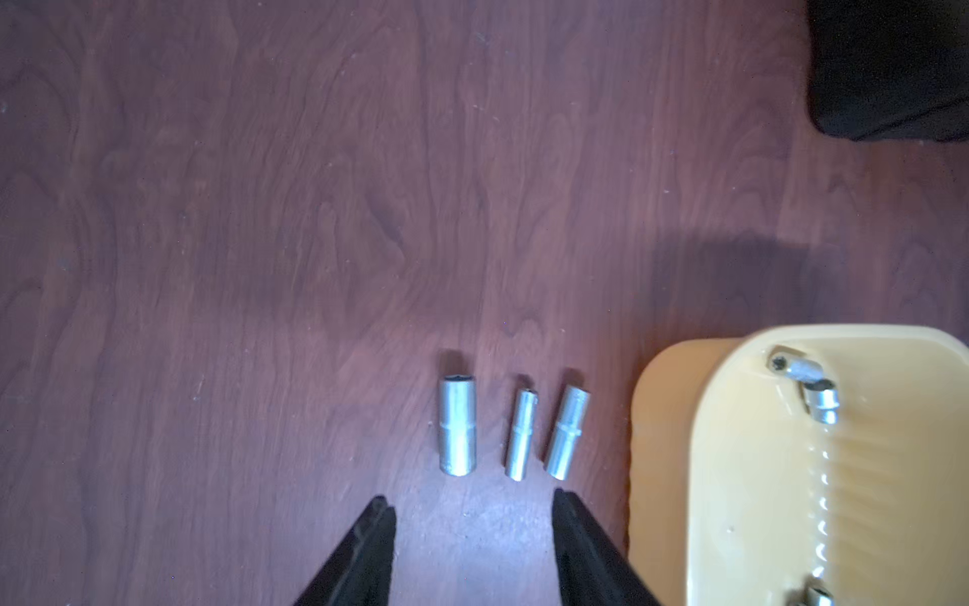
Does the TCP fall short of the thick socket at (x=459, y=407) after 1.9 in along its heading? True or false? true
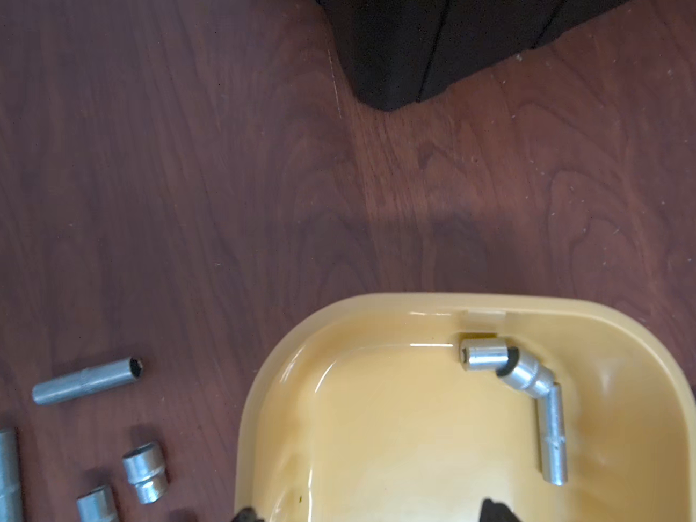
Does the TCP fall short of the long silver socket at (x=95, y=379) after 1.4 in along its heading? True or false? true
